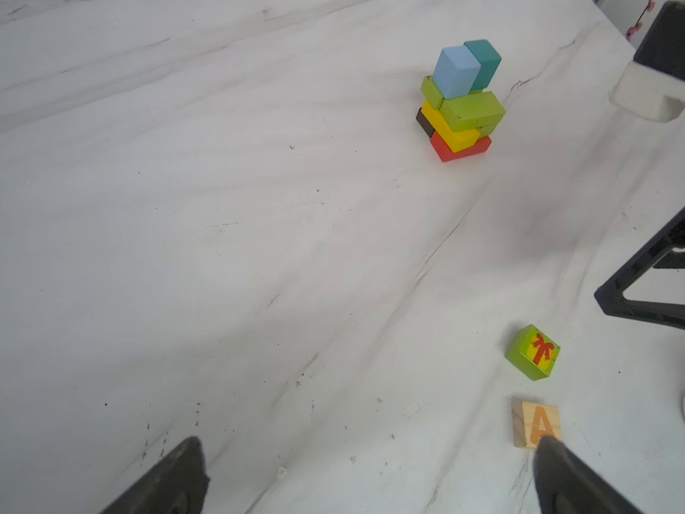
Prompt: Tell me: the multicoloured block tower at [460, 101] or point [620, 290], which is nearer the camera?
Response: Point [620, 290] is the nearer one.

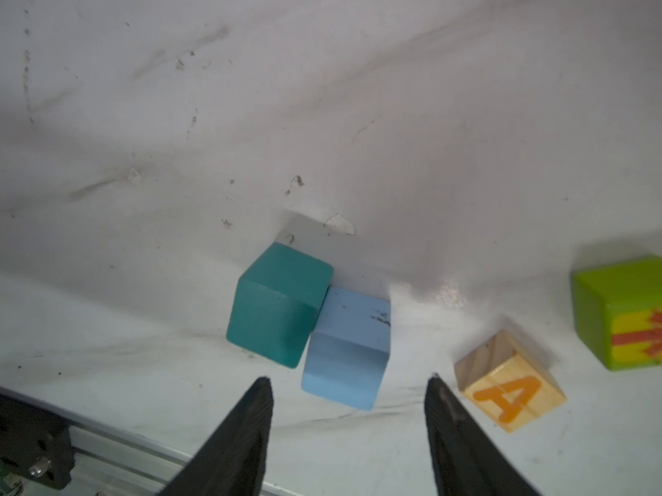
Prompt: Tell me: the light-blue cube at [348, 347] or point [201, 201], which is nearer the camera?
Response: The light-blue cube at [348, 347] is the nearer one.

